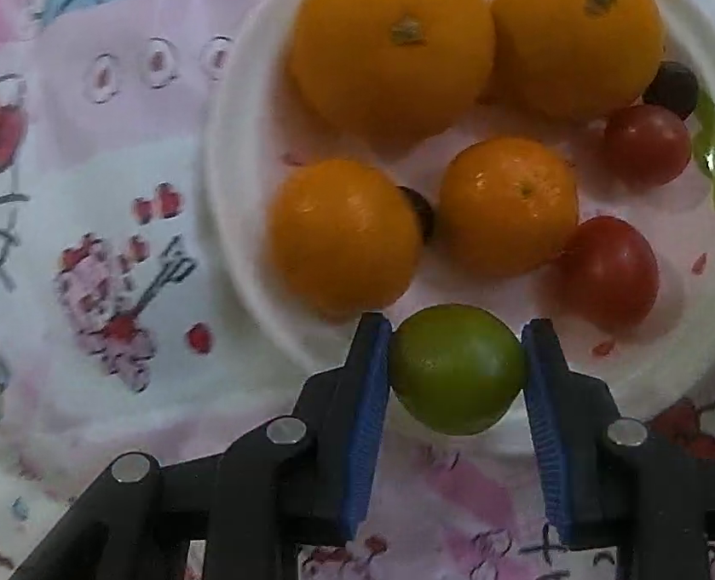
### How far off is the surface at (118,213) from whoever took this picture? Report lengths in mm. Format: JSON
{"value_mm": 161}

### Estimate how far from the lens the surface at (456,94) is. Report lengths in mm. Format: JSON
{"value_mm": 140}

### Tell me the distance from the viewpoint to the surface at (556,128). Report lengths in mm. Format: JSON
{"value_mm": 173}

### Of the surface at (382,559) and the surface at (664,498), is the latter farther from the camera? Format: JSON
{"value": false}

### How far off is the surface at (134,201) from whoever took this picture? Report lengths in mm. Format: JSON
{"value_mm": 161}

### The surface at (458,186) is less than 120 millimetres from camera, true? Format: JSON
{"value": false}

